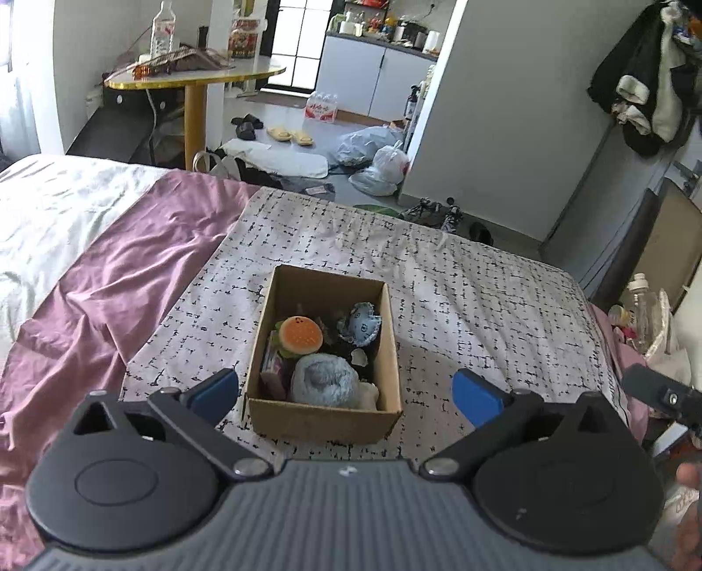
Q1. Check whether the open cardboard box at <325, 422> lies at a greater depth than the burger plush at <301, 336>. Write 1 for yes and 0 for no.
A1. 0

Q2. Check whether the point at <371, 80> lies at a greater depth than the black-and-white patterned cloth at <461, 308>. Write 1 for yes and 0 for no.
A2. 1

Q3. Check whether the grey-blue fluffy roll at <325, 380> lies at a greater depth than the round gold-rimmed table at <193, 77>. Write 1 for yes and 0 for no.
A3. 0

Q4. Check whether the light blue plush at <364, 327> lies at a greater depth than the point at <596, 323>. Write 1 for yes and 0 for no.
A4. 0

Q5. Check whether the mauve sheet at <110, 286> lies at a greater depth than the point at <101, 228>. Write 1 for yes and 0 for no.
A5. 0

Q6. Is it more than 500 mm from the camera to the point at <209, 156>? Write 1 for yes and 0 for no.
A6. 1

